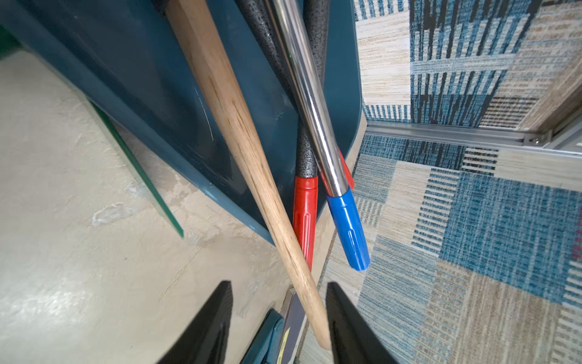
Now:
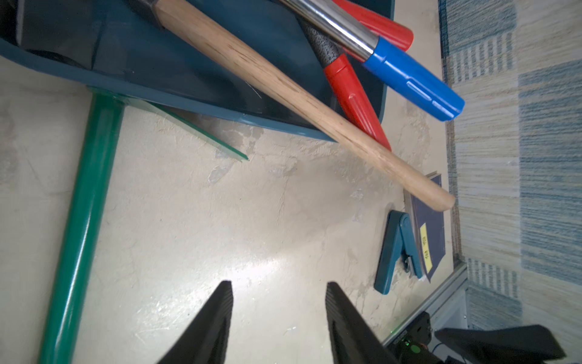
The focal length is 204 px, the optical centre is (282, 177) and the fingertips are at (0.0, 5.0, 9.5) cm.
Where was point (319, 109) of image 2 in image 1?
[281, 215]
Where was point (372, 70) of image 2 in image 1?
[332, 206]
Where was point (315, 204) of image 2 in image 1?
[211, 288]
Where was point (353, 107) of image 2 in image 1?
[303, 223]
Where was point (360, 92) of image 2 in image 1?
[314, 215]
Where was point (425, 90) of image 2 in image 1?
[356, 244]
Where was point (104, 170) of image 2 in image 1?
out of view
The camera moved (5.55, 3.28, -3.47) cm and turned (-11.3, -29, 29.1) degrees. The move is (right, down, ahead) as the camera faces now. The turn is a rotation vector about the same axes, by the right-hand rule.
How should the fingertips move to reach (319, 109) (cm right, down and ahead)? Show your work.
In image 1: (281, 215)
Lens distortion: small
Without the rotation = (281, 215) rotated by (11.3, 29, -29.1) degrees = (400, 144)
Disparity in x = 400 − 319 = 81 px
Pixels from centre = 400 − 282 = 118 px
Depth = (focal length × move right − pixels from centre × move ahead) ÷ disparity = (204 × 5.55 − 118 × (-3.47)) ÷ 81 = (1132.2 − (-409.46)) ÷ 81 = 1541.66 ÷ 81 = 19.0 cm
Right of the camera ≈ 3.5 cm
Down from the camera ≈ -5.9 cm
Offset = (right, down, depth) − fingertips = (3.5, -5.9, 19.0) − (0.0, 5.0, 9.5) = (3.5, -10.9, 9.5) cm
Between the fingers? no
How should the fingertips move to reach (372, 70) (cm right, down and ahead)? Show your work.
In image 1: (332, 206)
Lens distortion: small
Without the rotation = (332, 206) rotated by (11.3, 29, -29.1) degrees = (466, 100)
Disparity in x = 466 − 372 = 94 px
Pixels from centre = 466 − 282 = 184 px
Depth = (focal length × move right − pixels from centre × move ahead) ÷ disparity = (204 × 5.55 − 184 × (-3.47)) ÷ 94 = (1132.2 − (-638.48)) ÷ 94 = 1770.68 ÷ 94 = 18.8 cm
Right of the camera ≈ 8.4 cm
Down from the camera ≈ -9.3 cm
Offset = (right, down, depth) − fingertips = (8.4, -9.3, 18.8) − (0.0, 5.0, 9.5) = (8.4, -14.3, 9.3) cm
Between the fingers? no
